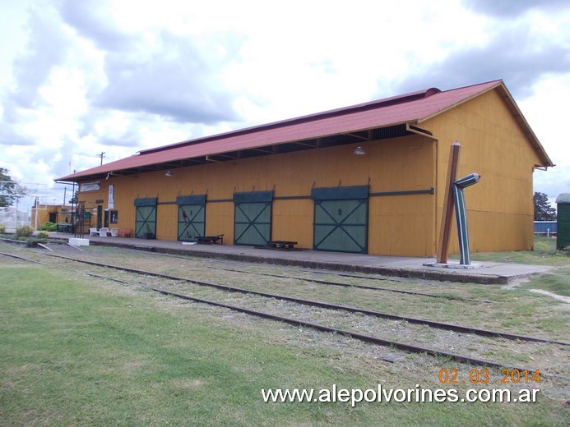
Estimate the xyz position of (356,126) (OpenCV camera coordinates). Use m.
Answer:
(2.70, -3.28, 17.16)

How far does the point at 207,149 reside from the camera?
27.2 m

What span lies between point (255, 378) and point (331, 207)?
49.3 feet

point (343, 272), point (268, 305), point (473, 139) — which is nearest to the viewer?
point (268, 305)

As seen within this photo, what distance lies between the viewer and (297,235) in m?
20.7

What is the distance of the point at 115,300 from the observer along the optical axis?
8555mm

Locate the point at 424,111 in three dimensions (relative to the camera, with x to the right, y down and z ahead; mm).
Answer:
(4932, -3612, 16016)

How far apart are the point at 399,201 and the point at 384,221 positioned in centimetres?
97

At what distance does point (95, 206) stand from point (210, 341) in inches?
1360

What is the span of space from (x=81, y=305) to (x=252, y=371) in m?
4.47

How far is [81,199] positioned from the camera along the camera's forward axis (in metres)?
39.9

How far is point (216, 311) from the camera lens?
805cm

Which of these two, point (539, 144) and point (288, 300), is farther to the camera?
point (539, 144)

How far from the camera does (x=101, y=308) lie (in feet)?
25.3

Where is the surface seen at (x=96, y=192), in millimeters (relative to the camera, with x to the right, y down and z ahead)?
(-15335, -1708, 36969)

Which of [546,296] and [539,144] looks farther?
[539,144]

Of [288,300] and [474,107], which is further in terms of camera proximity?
[474,107]

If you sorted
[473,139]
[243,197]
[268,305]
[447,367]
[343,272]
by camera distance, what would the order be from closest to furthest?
1. [447,367]
2. [268,305]
3. [343,272]
4. [473,139]
5. [243,197]

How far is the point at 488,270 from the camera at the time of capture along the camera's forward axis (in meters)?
12.4

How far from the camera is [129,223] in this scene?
32562 mm

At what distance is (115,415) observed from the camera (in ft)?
12.0

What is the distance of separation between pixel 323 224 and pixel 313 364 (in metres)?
14.6

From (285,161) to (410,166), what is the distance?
666 cm
